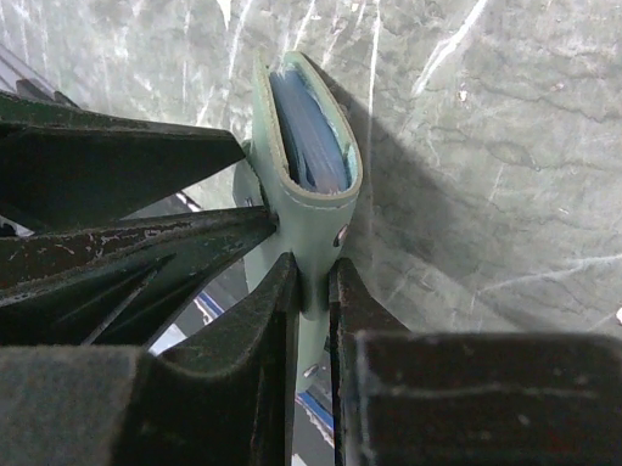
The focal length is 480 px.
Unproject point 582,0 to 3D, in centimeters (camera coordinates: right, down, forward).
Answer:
(5.7, -4.9, 9.4)

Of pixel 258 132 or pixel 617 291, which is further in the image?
pixel 258 132

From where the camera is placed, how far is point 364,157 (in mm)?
158

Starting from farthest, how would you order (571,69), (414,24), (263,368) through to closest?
1. (414,24)
2. (571,69)
3. (263,368)

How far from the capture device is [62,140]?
0.140 metres

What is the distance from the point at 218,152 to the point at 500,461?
0.506 ft

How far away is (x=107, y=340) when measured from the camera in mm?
155

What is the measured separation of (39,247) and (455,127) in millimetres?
109

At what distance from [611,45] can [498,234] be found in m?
0.055

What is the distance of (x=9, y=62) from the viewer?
0.492 m

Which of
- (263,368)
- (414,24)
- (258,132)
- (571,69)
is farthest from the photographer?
(258,132)

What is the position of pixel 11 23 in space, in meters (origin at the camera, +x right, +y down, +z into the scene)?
(-0.273, -0.191, 0.438)

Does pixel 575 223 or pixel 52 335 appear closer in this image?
pixel 575 223

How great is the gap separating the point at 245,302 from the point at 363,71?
0.082 metres

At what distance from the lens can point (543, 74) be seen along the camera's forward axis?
0.105 metres

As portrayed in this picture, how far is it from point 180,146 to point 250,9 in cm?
6.1

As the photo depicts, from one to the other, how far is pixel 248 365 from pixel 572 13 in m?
0.096

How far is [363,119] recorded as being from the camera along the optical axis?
15.3 cm

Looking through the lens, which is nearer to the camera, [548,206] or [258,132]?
[548,206]

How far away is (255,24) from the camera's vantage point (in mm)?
177

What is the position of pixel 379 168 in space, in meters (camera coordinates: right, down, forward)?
(0.022, -0.021, 0.155)

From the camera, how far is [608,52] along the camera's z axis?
94 millimetres

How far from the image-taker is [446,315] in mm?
156
